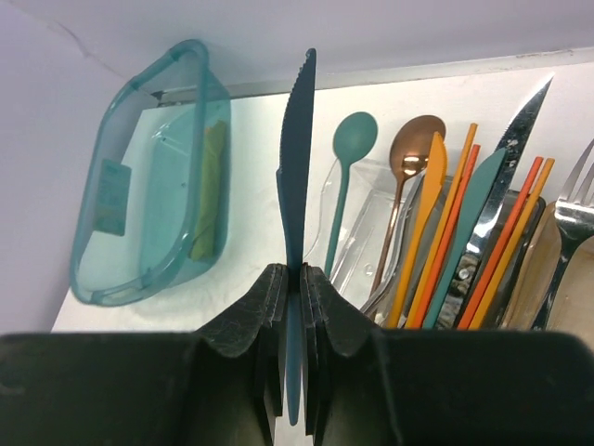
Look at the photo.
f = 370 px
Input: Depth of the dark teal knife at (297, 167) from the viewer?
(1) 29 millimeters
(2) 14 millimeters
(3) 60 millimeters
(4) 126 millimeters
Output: (4) 126 millimeters
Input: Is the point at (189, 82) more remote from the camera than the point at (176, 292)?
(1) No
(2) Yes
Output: (2) Yes
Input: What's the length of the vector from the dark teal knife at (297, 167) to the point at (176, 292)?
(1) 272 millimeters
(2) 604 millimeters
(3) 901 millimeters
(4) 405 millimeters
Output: (4) 405 millimeters
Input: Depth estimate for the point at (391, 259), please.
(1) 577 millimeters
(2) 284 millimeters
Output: (2) 284 millimeters
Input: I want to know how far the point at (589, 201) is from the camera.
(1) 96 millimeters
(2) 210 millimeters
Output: (2) 210 millimeters
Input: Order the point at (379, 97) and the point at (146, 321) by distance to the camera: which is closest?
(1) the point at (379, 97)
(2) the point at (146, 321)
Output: (1) the point at (379, 97)
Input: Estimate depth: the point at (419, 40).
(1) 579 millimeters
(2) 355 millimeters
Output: (2) 355 millimeters
